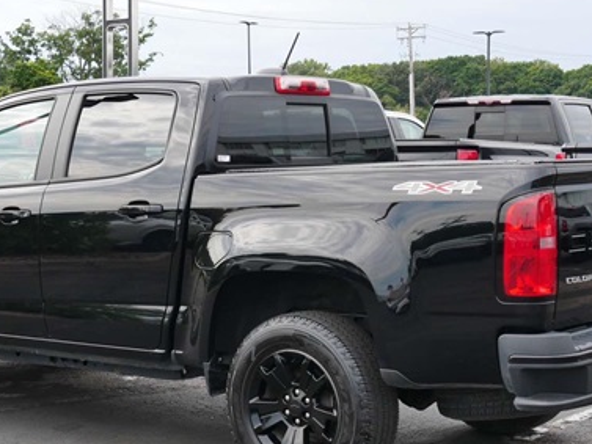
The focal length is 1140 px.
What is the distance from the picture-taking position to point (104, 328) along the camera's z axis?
5.77 meters

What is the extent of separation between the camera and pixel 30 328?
20.0 ft

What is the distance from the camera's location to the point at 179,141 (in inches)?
222

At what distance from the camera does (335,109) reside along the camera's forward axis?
637cm

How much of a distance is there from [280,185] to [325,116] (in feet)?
3.91

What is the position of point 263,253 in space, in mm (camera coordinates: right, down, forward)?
(-149, 142, 5153)

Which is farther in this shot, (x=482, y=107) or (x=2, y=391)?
(x=482, y=107)

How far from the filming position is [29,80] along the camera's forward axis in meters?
42.0

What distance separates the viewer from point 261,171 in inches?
211

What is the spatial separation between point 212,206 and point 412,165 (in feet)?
3.39

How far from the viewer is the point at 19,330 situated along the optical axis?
6.15 meters

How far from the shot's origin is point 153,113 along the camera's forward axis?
585 centimetres

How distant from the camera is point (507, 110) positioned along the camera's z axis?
13.8 meters

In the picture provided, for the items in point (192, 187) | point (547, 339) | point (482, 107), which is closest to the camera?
point (547, 339)

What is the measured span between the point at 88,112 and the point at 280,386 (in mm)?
1927

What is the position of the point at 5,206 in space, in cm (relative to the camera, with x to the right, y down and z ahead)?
(-158, -9, 616)

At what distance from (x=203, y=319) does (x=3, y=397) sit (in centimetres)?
243

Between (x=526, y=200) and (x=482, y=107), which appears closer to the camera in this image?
(x=526, y=200)

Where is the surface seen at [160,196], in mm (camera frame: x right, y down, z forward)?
(-661, -123, 5583)

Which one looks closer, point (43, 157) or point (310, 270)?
point (310, 270)

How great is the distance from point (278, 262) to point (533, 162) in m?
1.21

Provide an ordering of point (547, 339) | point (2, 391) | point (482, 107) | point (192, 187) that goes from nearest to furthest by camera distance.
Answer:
point (547, 339), point (192, 187), point (2, 391), point (482, 107)

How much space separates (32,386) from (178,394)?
102 centimetres
